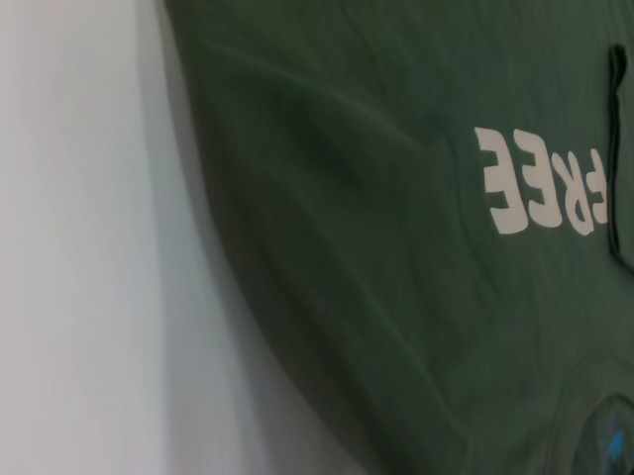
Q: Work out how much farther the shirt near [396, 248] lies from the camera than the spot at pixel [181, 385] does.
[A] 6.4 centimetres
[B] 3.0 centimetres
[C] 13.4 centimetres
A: A
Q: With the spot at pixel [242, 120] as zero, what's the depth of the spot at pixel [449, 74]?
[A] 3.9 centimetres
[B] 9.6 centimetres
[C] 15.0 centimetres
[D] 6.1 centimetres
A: B
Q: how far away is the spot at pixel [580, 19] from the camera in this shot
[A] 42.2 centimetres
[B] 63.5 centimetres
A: A
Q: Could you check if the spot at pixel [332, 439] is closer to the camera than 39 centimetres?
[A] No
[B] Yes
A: B
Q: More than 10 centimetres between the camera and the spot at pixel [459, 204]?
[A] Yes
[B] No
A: A
